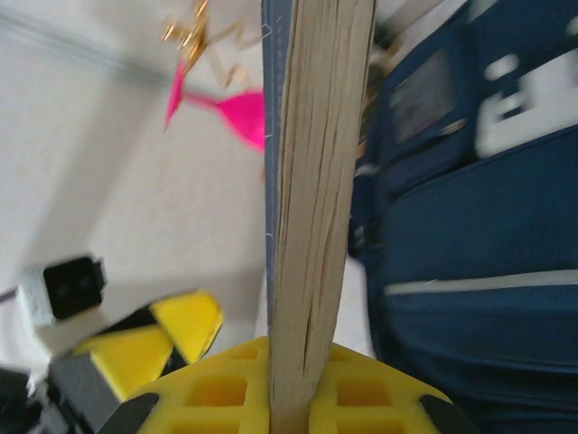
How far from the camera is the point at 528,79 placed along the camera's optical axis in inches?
11.14

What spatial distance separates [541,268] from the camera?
0.240 meters

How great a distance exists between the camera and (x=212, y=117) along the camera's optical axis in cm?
88.3

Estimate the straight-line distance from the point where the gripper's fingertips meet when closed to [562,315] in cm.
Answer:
21.2

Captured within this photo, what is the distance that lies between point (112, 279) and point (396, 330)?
24.68 inches

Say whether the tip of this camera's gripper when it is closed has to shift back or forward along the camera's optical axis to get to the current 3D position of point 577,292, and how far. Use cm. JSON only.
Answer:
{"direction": "forward", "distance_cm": 12.2}

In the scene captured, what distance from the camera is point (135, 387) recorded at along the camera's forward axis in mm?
192

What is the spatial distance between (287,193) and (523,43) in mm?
340

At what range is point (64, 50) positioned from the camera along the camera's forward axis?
28.85 inches

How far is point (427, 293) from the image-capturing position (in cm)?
33.5

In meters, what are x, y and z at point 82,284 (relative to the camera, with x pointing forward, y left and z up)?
(0.257, 0.150, -0.047)

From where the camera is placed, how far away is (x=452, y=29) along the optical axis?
0.382m

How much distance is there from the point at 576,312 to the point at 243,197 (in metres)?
0.760

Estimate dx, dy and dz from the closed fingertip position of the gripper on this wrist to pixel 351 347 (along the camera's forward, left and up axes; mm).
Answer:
(412, -89, -146)

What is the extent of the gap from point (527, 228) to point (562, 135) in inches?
2.73

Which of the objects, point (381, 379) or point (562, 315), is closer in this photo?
point (381, 379)

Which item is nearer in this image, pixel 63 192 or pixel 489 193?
pixel 489 193

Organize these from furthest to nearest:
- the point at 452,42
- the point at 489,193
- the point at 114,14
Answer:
the point at 114,14, the point at 452,42, the point at 489,193

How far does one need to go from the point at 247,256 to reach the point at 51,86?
22.09 inches

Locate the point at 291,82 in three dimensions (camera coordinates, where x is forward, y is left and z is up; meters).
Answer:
(0.052, 0.000, 0.020)

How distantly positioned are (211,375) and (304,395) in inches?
0.78

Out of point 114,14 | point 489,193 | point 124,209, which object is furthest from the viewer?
point 124,209

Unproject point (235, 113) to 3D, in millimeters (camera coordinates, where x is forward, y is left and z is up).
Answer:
(436, 66, 131)

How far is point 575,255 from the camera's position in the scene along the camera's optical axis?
222 millimetres

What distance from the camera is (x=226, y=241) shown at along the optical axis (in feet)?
2.875

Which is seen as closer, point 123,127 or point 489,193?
point 489,193

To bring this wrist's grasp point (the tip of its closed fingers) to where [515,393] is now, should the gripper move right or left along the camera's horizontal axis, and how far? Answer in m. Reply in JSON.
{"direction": "right", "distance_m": 0.154}
